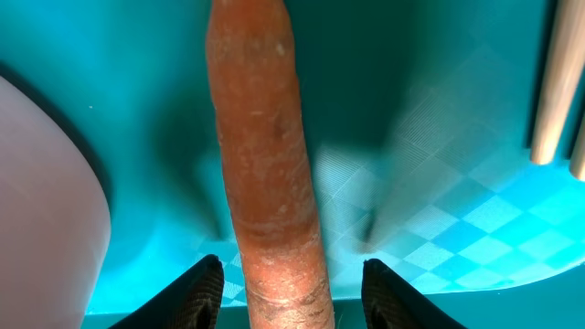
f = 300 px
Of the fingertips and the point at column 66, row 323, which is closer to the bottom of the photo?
The point at column 66, row 323.

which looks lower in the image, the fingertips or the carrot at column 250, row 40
The fingertips.

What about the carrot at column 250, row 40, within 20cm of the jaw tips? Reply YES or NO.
YES.

